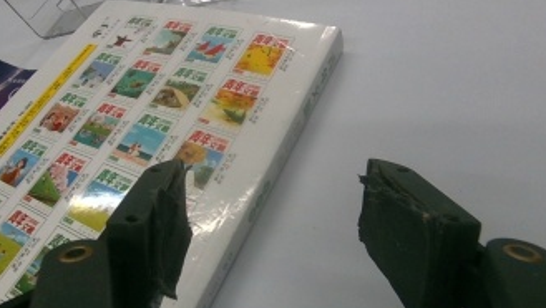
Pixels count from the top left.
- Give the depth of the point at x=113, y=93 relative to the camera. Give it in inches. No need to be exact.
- Roughly 8 inches.
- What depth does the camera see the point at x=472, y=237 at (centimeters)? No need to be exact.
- Roughly 7 centimeters.
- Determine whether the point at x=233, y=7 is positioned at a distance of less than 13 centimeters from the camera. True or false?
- False.
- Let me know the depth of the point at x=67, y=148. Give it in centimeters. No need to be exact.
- Roughly 19 centimeters.
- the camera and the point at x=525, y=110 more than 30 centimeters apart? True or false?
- False.
